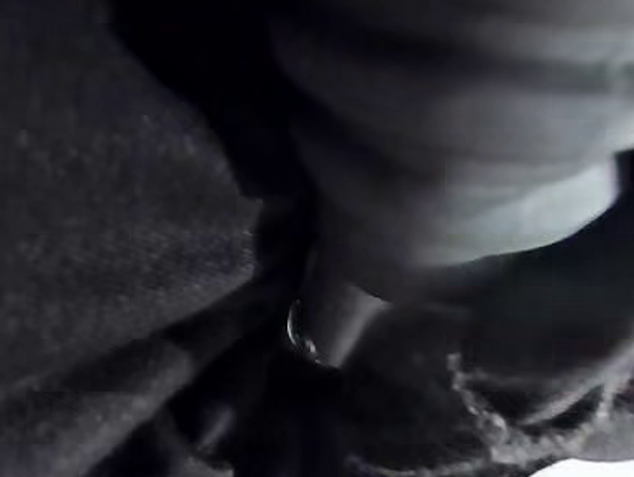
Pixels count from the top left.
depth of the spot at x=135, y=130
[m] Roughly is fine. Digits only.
0.06
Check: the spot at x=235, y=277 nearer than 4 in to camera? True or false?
True.
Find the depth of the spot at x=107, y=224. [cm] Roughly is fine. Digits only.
6
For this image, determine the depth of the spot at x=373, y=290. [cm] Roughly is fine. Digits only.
9
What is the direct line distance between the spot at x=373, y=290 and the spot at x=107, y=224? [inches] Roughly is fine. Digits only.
2
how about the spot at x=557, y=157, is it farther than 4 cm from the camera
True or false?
True.
